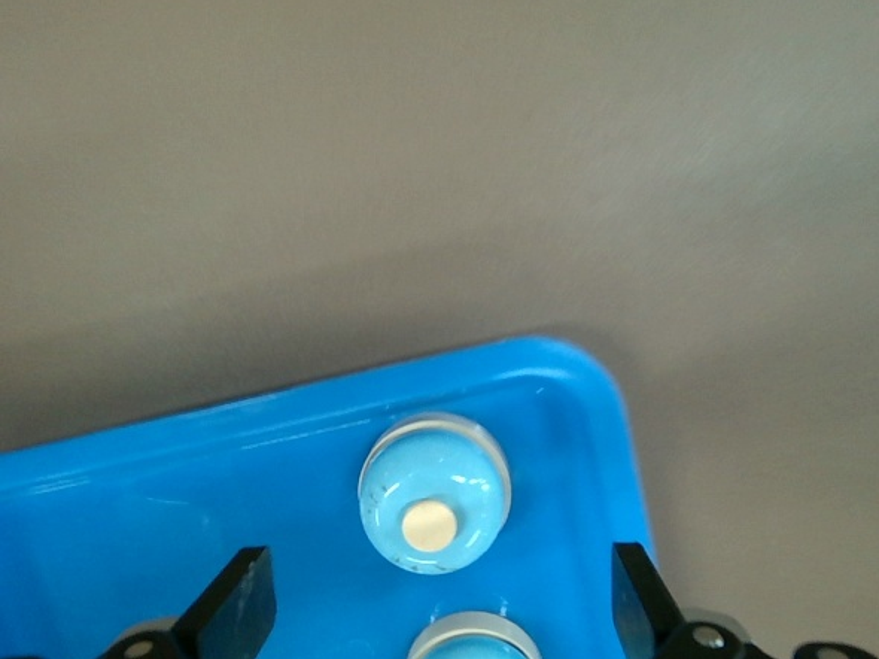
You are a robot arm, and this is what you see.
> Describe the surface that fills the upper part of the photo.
It is a plain, smooth-looking greyish-beige surface.
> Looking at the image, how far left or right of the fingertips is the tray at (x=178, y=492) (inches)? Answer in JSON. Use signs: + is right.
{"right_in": -4.8}
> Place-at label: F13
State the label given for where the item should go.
The item should go at F13.
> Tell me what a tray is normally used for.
A tray is normally used for holding or carrying several items together.
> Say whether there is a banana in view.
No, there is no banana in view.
